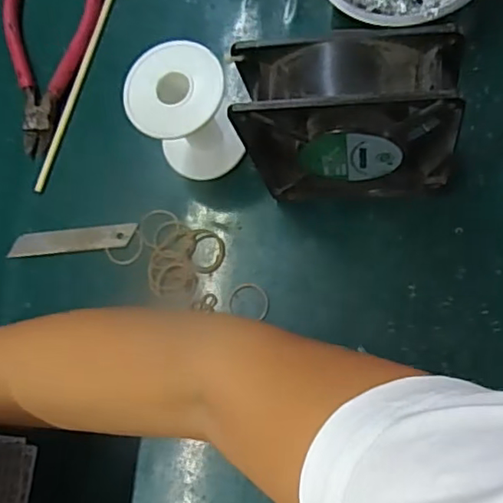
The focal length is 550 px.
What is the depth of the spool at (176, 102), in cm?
38.0
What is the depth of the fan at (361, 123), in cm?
32.8
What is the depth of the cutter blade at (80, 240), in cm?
41.7
